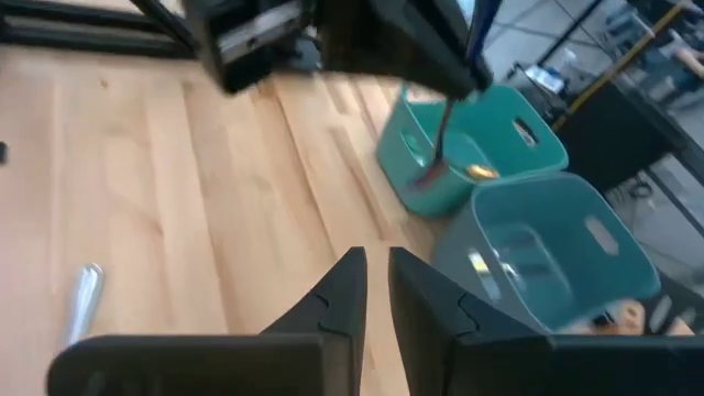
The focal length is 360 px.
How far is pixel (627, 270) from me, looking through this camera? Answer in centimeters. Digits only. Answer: 49.3
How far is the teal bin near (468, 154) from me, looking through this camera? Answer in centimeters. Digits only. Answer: 65.5
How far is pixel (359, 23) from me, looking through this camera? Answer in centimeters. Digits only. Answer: 17.2
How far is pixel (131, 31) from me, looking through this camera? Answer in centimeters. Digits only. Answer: 49.8
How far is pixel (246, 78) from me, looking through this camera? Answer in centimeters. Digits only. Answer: 17.3
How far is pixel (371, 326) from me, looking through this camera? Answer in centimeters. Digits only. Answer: 40.7
